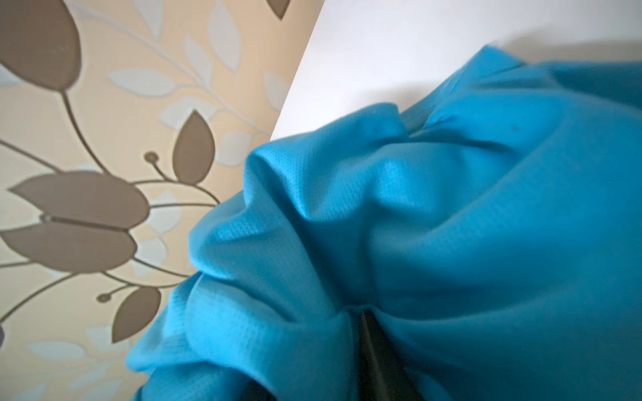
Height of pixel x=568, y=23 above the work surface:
0.0 cm.
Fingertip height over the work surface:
4.2 cm.
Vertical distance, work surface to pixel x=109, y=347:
9.0 cm.
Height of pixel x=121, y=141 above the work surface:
16.3 cm.
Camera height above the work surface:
11.2 cm.
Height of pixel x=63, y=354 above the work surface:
14.4 cm.
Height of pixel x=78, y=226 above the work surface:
17.5 cm.
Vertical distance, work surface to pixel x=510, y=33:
0.0 cm.
